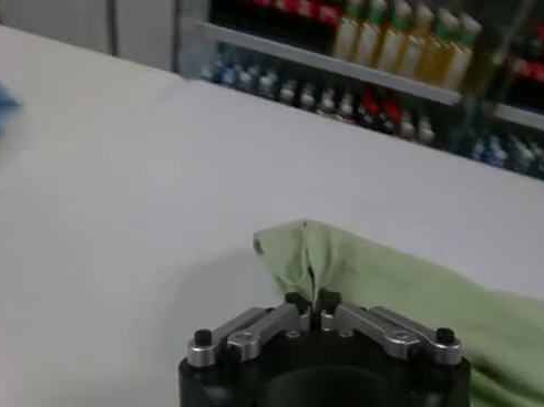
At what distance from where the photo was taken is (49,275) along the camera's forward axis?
0.262 m

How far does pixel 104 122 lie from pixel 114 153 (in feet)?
0.213

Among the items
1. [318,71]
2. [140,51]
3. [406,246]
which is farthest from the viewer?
[140,51]

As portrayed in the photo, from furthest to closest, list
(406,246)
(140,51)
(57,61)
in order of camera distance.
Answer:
(140,51) → (57,61) → (406,246)

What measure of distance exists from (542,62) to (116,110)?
4.003 ft

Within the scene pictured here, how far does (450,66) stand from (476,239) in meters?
0.938

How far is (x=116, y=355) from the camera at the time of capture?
22.5 centimetres

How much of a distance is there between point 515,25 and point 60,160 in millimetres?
1127

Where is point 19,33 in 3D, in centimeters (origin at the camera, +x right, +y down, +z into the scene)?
(-38.5, -25.9, 57.7)

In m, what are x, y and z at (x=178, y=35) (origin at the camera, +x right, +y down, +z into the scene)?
(-0.295, -0.534, 1.185)

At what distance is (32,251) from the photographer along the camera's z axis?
0.902 feet

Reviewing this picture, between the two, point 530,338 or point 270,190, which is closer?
point 530,338

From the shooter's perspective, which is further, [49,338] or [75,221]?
[75,221]

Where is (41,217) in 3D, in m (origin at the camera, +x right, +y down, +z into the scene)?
(-0.186, 0.011, 0.302)

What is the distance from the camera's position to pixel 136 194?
34.6 centimetres

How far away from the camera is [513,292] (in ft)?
1.066

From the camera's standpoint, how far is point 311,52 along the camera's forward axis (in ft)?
3.825

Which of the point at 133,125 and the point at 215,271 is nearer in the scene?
the point at 215,271

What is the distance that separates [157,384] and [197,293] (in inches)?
2.72

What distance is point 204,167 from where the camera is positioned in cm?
39.7

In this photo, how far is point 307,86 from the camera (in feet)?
4.504

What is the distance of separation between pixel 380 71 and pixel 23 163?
1072 mm

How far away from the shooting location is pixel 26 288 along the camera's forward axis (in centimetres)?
25.1
